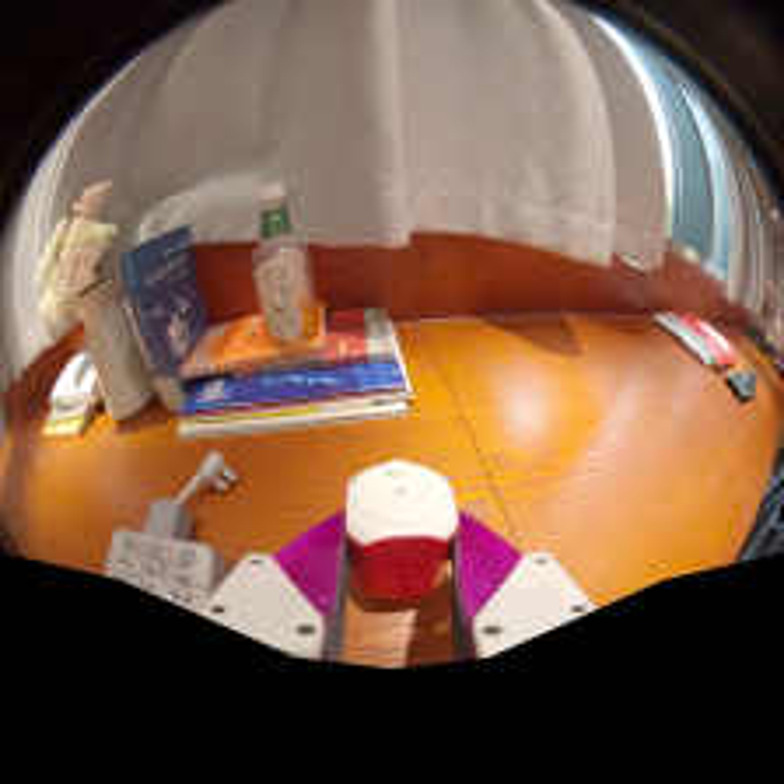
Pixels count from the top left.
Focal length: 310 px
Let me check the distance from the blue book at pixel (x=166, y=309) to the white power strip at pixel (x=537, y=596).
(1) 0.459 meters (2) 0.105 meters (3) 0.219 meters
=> 1
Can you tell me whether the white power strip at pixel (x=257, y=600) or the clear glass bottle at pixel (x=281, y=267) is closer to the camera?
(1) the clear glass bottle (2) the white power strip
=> 2
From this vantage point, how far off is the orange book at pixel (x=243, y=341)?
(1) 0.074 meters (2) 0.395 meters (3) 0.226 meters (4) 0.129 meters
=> 2
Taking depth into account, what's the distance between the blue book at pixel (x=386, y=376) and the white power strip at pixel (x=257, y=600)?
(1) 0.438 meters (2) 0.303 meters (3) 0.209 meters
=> 2
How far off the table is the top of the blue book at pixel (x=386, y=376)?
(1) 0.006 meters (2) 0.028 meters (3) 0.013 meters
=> 2
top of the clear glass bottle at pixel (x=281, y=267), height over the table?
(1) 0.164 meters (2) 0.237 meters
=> 2
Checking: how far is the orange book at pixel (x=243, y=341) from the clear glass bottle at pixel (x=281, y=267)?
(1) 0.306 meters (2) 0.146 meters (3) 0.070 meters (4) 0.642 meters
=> 2
